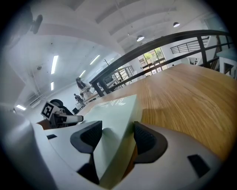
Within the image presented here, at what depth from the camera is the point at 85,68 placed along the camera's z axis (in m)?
5.27

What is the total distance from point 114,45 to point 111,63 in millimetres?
3632

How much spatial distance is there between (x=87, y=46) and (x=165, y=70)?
476.2cm

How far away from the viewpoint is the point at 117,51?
3.26 m

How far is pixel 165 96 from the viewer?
6.69 inches

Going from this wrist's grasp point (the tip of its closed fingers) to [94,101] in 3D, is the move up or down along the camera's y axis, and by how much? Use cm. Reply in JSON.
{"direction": "down", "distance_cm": 4.5}

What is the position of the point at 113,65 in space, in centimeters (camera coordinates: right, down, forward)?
(-4.8, -31.1, 55.7)

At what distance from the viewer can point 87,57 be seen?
13.837 ft

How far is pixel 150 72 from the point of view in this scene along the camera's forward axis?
6.91 m

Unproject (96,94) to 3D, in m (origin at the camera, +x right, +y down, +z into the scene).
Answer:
(-0.525, 0.002, 1.318)

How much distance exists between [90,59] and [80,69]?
1.66 metres

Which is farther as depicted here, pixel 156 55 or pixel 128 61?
pixel 156 55

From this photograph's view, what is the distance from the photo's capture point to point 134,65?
22.374 feet

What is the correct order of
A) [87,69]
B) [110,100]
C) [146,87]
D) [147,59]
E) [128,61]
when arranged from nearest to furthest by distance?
[146,87], [110,100], [128,61], [87,69], [147,59]

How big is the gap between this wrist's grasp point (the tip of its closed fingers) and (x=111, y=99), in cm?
35.3

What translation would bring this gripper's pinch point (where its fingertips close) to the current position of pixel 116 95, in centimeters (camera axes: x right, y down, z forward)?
(-0.5, -4.3, 35.4)

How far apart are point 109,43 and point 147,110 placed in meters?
3.28

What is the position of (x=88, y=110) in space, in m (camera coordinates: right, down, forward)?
(-0.296, 0.162, 0.518)

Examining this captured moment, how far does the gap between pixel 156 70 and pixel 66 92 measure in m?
11.30

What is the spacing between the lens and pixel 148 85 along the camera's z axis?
0.31m

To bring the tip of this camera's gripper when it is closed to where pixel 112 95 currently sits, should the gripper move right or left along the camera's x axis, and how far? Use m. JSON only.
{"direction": "left", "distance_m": 0.046}

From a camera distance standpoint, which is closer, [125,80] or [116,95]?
[116,95]

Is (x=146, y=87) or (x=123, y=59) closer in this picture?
(x=146, y=87)

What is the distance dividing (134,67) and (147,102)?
798.3 centimetres

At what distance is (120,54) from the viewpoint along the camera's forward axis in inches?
156.46

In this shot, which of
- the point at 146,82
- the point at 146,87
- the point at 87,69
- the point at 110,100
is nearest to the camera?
the point at 146,87

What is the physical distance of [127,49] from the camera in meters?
5.70
